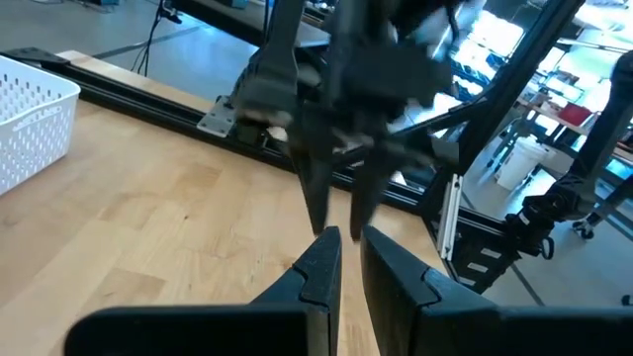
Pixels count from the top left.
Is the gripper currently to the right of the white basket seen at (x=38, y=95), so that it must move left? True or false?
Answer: true
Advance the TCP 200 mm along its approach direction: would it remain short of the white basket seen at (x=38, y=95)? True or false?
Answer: true
